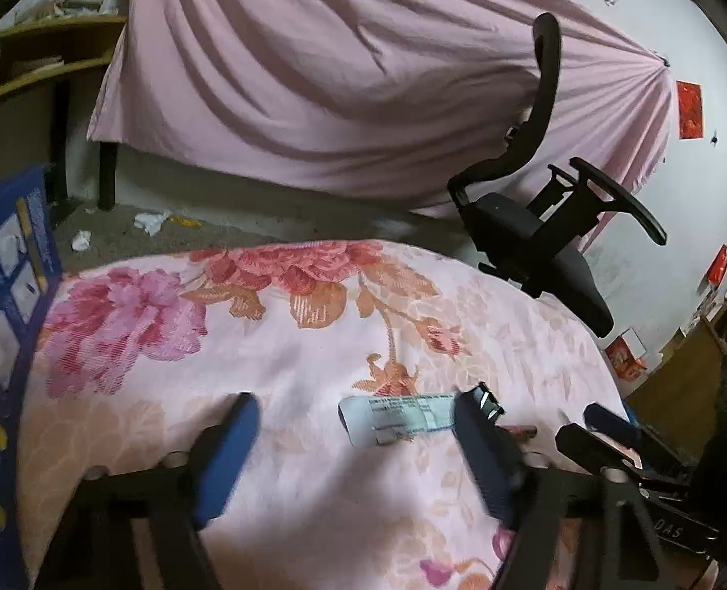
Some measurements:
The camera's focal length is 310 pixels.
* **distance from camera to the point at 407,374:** 0.16 m
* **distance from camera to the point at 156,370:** 0.11 m
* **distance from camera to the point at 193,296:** 0.16 m
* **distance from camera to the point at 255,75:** 0.64 m
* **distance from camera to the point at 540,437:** 0.17 m
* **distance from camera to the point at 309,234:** 1.06 m
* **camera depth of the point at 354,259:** 0.21 m
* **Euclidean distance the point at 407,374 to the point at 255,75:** 0.86 m
